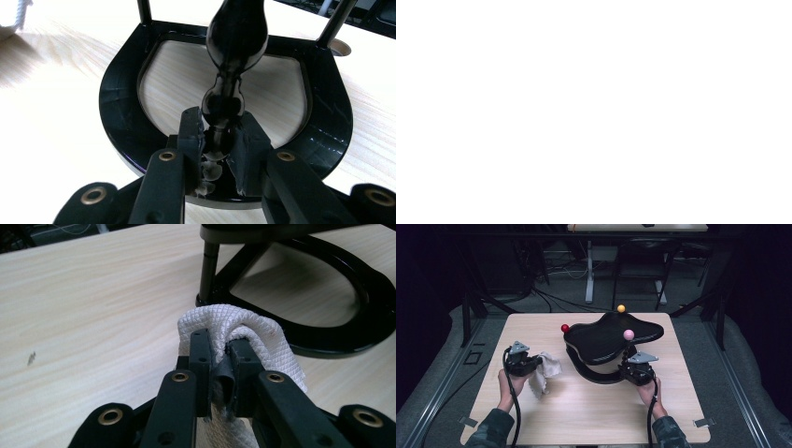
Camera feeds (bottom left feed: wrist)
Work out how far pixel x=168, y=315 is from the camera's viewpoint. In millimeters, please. It's about 260 mm away.
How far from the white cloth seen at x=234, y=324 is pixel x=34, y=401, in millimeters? About 203 mm.
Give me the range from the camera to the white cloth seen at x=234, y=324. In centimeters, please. It's 10.4 cm away.
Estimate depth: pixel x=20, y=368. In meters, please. 0.207 m or so.
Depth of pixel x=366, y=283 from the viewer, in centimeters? Close to 30.4 cm.
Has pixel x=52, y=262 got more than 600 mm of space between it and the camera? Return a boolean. False
